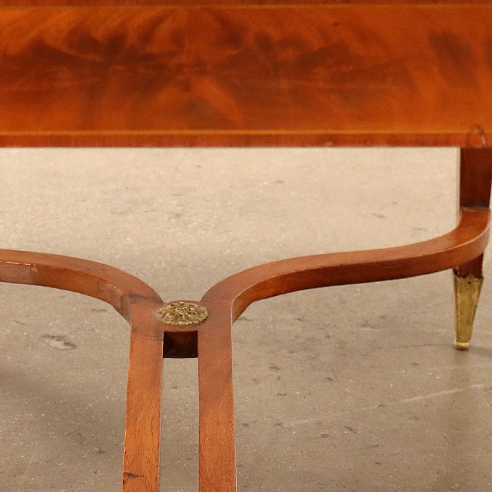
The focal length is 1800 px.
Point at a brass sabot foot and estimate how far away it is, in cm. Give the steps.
Position in the image: (466, 307)
Edge pixels: (462, 349), (468, 276)
Apparent span = √((468 − 462)² + (349 − 276)²) = 73 px
True span ≈ 9.0 cm
Distance from the camera = focal length × true span ÷ apparent span = 1800 × 9.0 ÷ 73 = 221.9 cm
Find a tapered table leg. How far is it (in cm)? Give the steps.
Position in the image: (472, 269)
Edge pixels: (463, 348), (477, 147)
Apparent span = √((477 − 463)² + (348 − 147)²) = 201 px
True span ≈ 24.3 cm
Distance from the camera = focal length × true span ÷ apparent span = 1800 × 24.3 ÷ 201 = 217.6 cm
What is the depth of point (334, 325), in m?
2.33
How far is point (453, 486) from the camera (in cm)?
197.4
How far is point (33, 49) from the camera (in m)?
1.30
